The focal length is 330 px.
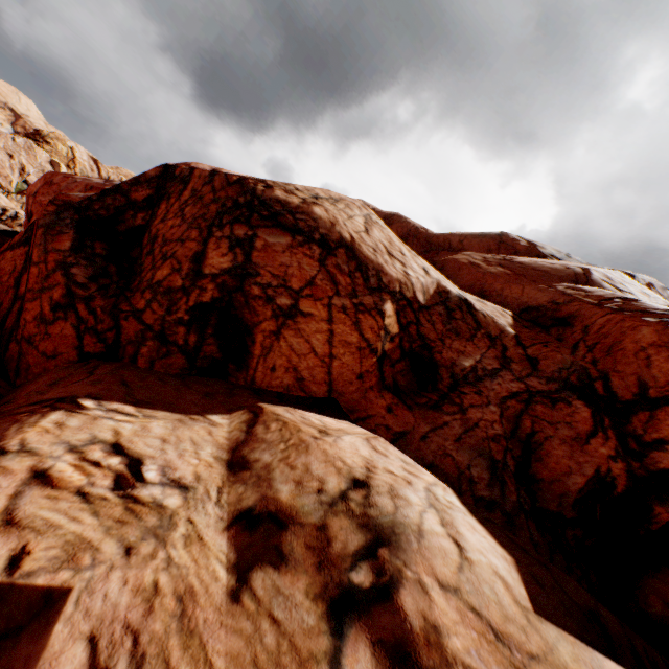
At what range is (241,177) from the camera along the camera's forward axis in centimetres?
936

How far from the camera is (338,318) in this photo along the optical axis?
8.41 metres

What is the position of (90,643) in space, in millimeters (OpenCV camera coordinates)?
(-2119, 2682, 2904)

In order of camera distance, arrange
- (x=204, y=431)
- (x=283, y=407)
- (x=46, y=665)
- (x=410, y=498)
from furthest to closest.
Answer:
(x=283, y=407)
(x=204, y=431)
(x=410, y=498)
(x=46, y=665)

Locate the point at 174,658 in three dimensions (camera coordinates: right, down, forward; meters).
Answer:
(-1.47, 2.95, 3.05)

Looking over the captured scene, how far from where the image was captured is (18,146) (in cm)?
4525

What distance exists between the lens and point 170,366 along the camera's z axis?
7777mm

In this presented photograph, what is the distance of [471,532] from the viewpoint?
5.00m

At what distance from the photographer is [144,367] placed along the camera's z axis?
304 inches

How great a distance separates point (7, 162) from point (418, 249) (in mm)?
55924

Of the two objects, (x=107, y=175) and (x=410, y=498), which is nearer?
(x=410, y=498)

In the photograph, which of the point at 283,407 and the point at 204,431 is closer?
the point at 204,431

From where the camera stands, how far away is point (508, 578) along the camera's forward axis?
453cm

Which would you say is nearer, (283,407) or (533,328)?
(283,407)

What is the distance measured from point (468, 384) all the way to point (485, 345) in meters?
1.44

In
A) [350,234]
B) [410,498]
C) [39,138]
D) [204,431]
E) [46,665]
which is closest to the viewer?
[46,665]

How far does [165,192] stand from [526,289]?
13790mm

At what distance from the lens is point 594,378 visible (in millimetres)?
9633

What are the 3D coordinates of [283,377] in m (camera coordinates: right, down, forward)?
(-1.26, 1.08, 8.33)

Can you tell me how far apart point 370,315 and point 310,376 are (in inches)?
86.2

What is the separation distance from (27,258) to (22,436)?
27.8 feet

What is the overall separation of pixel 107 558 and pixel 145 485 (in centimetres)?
113

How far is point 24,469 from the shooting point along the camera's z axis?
4238 mm
